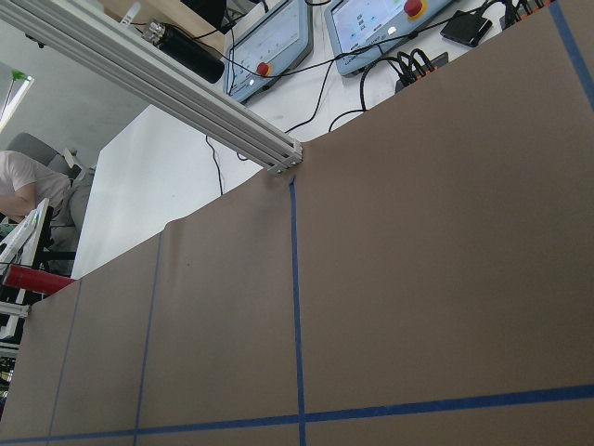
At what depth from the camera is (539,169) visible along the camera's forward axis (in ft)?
1.40

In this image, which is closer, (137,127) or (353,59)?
(353,59)

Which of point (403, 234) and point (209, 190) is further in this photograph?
point (209, 190)

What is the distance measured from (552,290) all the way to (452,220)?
0.12m

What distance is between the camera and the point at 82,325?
3.523 ft

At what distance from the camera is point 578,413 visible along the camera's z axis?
342 mm

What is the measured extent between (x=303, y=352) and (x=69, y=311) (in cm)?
87.3

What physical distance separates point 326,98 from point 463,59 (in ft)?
1.21

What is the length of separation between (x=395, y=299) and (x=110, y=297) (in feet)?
2.51

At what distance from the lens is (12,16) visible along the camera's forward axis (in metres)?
0.44

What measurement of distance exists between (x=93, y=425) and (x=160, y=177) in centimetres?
69.0

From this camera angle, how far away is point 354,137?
62.1 centimetres

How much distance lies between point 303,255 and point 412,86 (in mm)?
275

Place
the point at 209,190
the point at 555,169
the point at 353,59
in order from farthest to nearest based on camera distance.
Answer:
the point at 209,190
the point at 353,59
the point at 555,169

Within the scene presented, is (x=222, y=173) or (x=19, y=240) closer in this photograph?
(x=222, y=173)

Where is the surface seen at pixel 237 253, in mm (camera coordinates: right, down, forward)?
(-103, 53, 727)

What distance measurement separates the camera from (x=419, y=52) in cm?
63.6

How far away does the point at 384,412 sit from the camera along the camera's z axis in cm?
45.4

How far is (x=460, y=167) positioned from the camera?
1.598 ft

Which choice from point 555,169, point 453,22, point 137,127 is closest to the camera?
point 555,169

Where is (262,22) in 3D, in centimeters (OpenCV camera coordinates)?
(-9.2, -50.7, 109.6)

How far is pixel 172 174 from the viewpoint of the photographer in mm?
1244

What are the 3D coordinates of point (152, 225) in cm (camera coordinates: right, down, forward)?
(-41.3, 1.1, 122.0)
